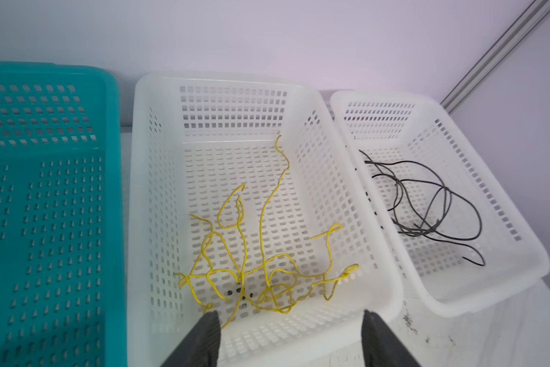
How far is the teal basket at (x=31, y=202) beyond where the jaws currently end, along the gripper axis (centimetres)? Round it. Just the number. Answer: 20
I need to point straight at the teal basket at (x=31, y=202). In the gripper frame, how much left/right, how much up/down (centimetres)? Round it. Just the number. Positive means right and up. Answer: [-32, -6]
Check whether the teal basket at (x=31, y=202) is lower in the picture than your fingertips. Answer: no
